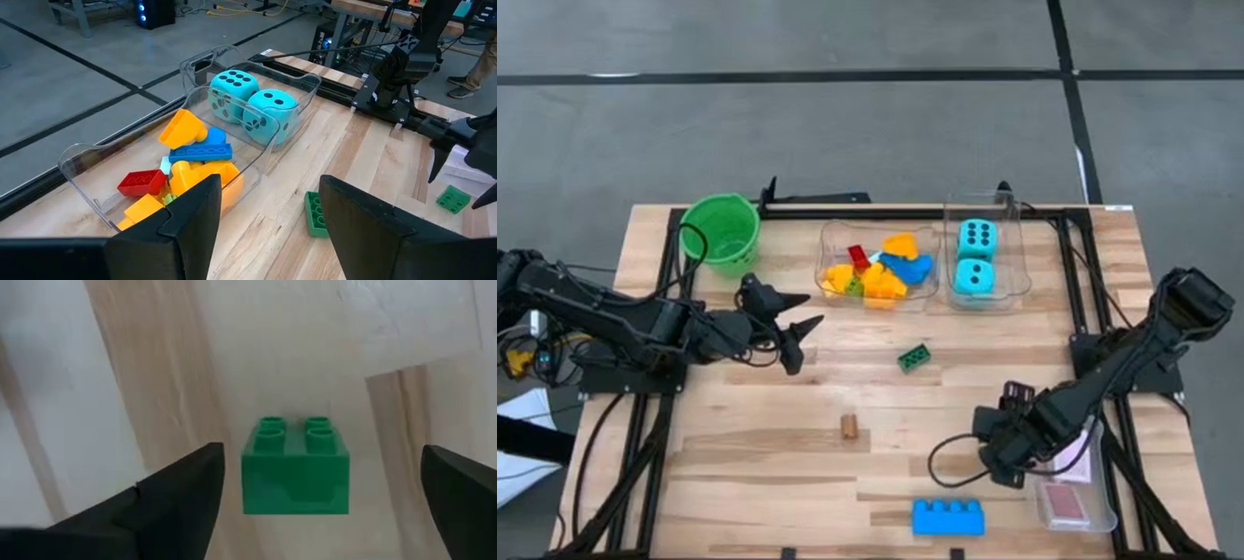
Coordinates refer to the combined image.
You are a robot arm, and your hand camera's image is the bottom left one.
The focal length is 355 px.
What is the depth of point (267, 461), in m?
0.105
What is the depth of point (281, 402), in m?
0.134
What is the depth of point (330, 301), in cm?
12.7
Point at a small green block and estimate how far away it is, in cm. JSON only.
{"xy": [295, 467], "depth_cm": 10.5}
